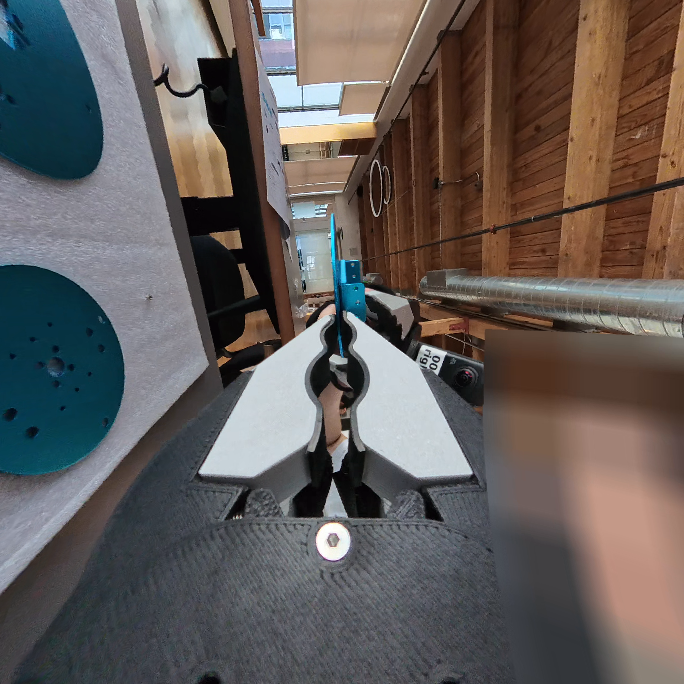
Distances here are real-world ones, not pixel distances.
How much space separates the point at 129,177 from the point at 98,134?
0.030 metres

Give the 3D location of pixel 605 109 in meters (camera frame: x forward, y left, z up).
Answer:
(2.302, -2.116, 1.862)

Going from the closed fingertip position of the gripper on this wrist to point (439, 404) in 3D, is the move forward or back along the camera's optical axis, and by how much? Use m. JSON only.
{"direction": "back", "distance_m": 0.070}

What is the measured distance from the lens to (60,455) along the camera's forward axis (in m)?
0.113

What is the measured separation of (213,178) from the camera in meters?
2.859

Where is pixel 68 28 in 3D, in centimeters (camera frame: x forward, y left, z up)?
(14.9, 14.2, 16.3)

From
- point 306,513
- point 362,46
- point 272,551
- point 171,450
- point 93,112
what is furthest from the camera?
point 362,46

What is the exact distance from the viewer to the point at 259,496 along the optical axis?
0.060 m

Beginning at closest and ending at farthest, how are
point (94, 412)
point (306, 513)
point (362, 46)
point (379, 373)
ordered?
point (379, 373)
point (94, 412)
point (306, 513)
point (362, 46)

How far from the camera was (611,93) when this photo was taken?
2.278 m

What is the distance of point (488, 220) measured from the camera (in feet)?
11.956

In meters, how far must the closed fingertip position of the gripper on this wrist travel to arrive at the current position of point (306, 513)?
0.161

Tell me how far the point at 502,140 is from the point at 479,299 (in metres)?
1.914

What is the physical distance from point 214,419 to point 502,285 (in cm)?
340.2

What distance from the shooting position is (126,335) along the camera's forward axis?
0.539ft

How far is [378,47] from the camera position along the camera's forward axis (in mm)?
4427

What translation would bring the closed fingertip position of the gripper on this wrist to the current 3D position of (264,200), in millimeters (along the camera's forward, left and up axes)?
(413, 152, 264)

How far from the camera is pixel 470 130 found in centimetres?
421.5

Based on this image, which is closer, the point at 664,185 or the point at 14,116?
the point at 14,116

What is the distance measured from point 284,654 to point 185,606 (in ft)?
0.054

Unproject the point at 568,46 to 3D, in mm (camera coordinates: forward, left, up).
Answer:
(2650, -2087, 2732)

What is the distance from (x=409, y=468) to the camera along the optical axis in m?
0.066

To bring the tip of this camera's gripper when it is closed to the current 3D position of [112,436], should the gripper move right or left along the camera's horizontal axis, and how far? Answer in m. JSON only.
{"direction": "left", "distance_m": 0.114}

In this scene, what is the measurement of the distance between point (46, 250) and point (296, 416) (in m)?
0.133

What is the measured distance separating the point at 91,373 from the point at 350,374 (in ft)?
0.401

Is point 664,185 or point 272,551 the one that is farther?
point 664,185

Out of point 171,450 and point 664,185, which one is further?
point 664,185
